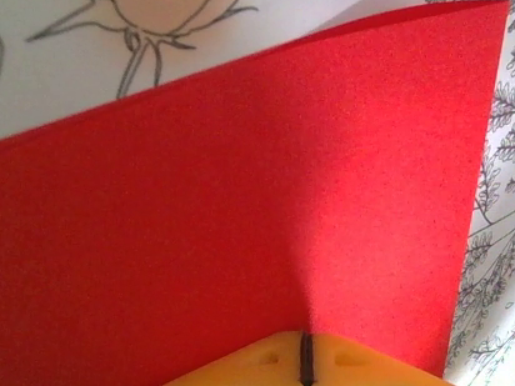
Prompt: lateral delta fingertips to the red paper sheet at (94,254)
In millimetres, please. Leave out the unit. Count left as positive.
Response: +26

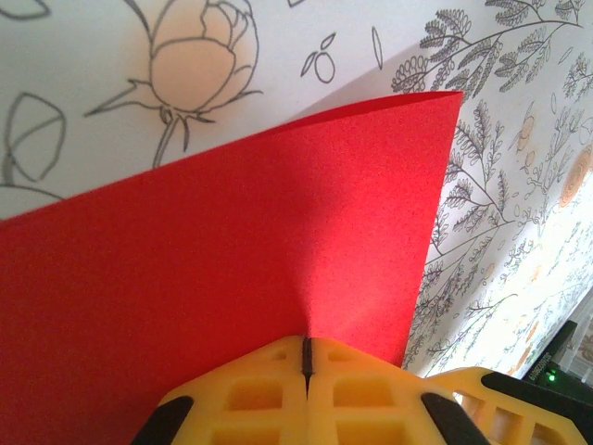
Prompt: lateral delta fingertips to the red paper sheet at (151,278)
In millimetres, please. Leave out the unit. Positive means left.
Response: +26

